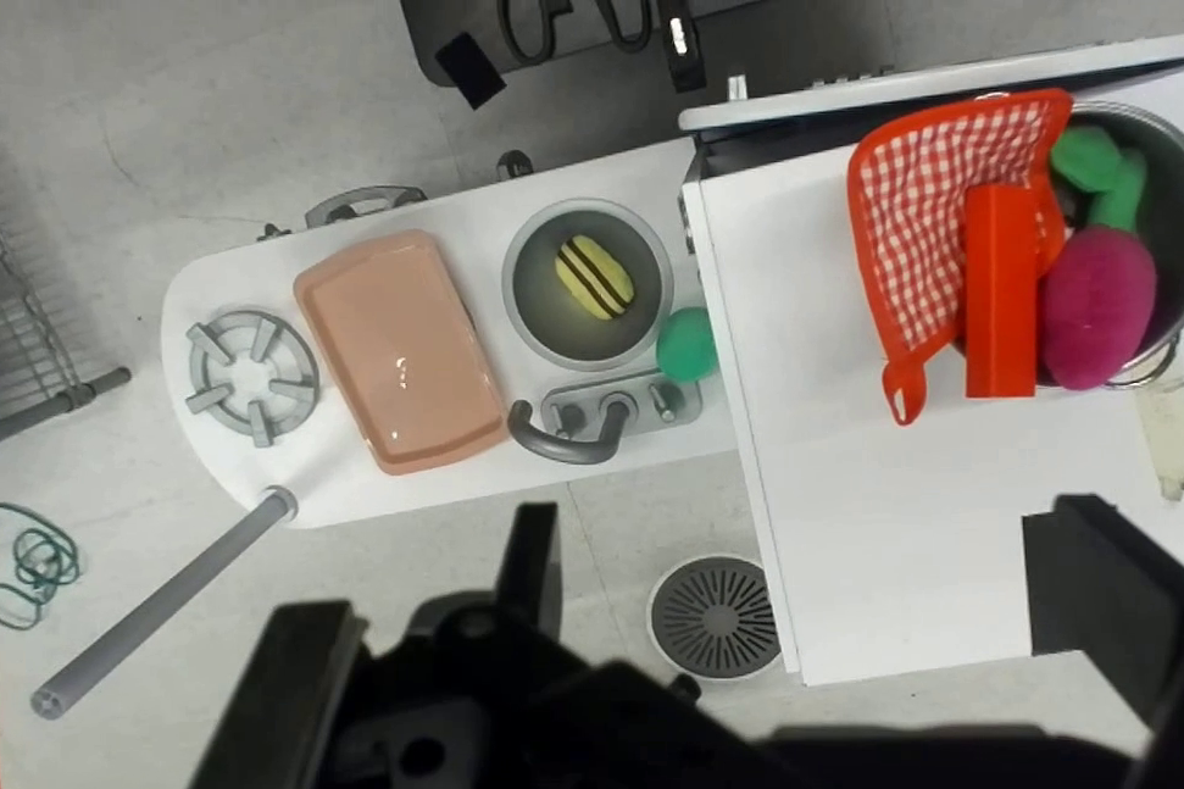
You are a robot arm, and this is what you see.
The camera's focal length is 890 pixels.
> Determine the distance from the red checked mitt @ column 927, row 221 to the magenta plush @ column 1099, row 306. [mm] Number only.
79
> Does the red block @ column 1000, row 293 measure less than 14 mm from side to side? Answer yes or no.
no
> So how long's the red block @ column 1000, row 293 in mm? Number only.
91
> What is the true 3D distance from the red block @ column 1000, row 293 to the white cupboard @ column 879, row 523 in mm? Number only.
159
